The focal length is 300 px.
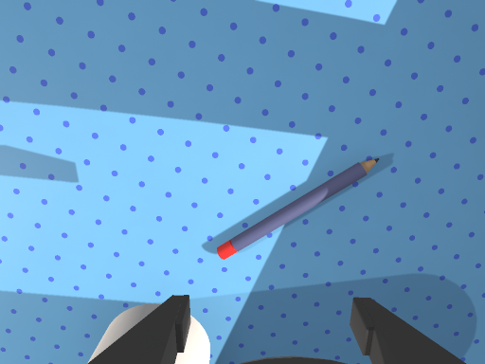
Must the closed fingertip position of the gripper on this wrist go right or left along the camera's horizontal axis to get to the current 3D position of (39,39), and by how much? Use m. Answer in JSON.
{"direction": "left", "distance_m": 0.141}

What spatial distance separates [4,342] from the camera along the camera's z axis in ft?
0.836

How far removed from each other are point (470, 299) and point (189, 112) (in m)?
0.267

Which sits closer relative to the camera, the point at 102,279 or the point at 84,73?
the point at 84,73

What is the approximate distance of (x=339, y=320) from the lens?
0.252 meters

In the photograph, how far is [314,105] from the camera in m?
0.207

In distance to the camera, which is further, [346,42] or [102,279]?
[102,279]

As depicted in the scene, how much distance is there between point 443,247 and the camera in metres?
0.236

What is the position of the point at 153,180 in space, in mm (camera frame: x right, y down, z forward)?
(-65, -1, 220)

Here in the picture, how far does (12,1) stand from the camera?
18.9 centimetres

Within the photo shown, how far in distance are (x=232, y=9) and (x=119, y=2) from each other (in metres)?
0.070

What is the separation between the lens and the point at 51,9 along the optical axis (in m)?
0.190

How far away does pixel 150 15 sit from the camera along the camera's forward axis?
19.2cm

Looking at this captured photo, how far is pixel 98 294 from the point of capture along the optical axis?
0.799 ft

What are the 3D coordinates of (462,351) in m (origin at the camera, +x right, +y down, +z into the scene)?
(0.190, 0.146, 0.262)

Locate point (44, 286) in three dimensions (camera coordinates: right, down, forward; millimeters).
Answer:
(-156, 82, 241)

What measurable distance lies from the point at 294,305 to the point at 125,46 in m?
0.228

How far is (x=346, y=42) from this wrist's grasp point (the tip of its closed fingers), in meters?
0.171

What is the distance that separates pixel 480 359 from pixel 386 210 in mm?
170

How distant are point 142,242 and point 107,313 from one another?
0.073 meters

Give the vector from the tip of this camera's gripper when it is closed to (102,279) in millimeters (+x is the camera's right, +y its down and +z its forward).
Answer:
(-122, 28, 123)

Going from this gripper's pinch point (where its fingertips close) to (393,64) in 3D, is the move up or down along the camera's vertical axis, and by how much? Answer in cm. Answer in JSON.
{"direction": "up", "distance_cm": 12.7}

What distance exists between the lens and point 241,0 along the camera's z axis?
19.0 cm

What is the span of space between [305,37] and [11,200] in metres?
0.237

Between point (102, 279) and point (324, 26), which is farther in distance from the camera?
point (102, 279)
